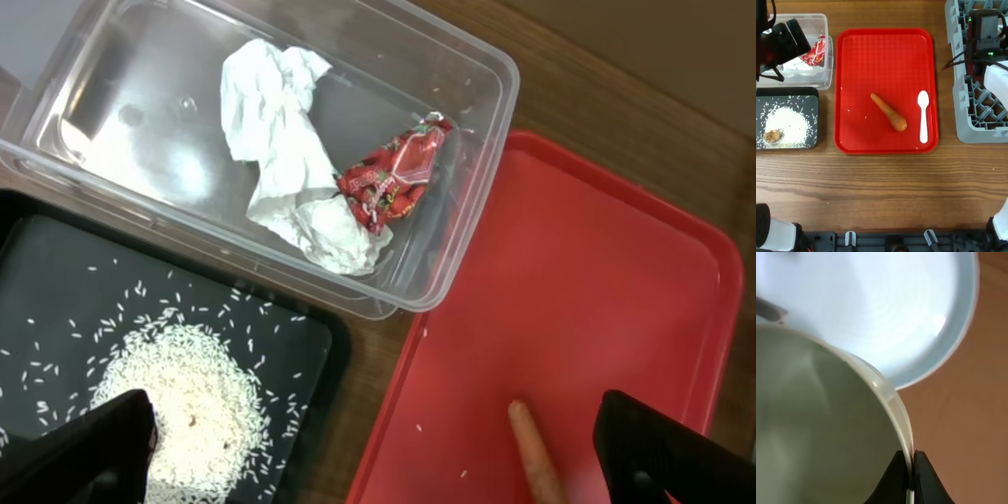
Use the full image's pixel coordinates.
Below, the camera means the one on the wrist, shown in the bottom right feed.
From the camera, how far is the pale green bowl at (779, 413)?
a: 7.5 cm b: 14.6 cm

b: 14.6 cm

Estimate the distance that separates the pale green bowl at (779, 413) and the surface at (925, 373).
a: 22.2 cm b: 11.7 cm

b: 11.7 cm

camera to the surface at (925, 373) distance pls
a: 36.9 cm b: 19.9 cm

b: 19.9 cm

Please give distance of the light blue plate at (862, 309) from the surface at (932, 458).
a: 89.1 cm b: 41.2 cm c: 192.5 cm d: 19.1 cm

b: 41.2 cm

